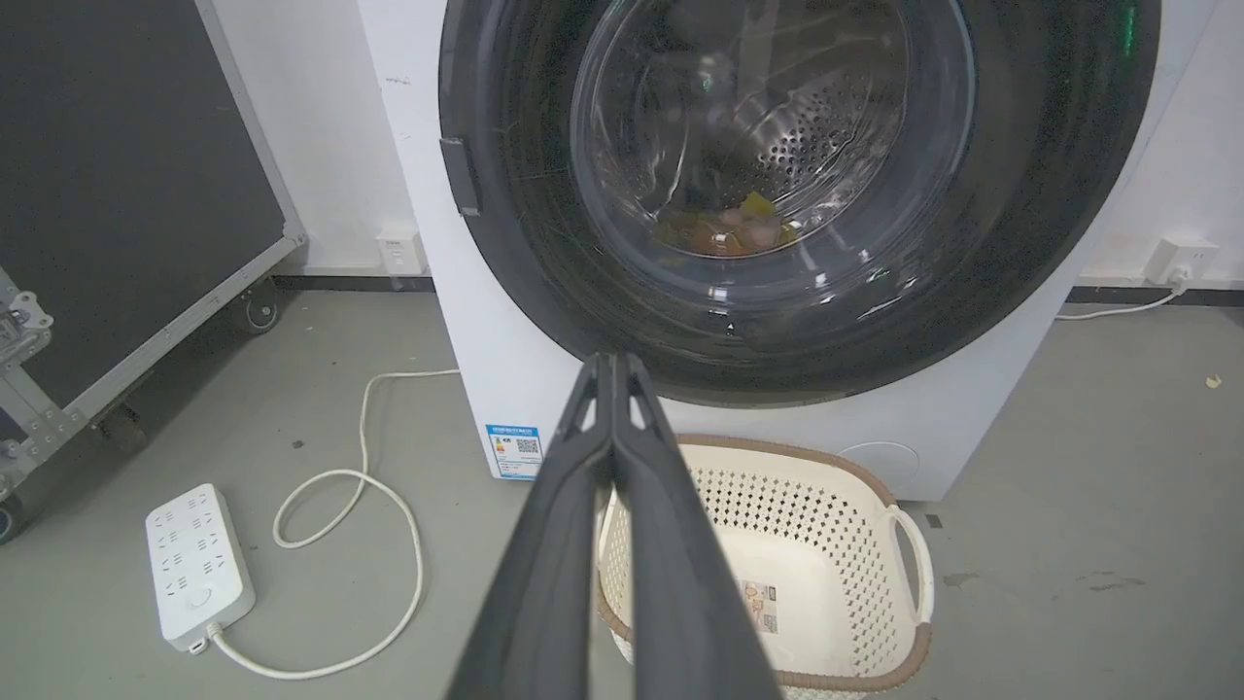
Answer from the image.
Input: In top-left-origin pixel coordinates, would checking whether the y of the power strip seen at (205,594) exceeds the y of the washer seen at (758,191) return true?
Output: yes
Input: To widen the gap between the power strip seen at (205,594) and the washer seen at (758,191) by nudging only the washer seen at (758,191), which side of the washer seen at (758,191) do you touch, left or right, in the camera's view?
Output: left
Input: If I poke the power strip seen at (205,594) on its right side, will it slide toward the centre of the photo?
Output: no
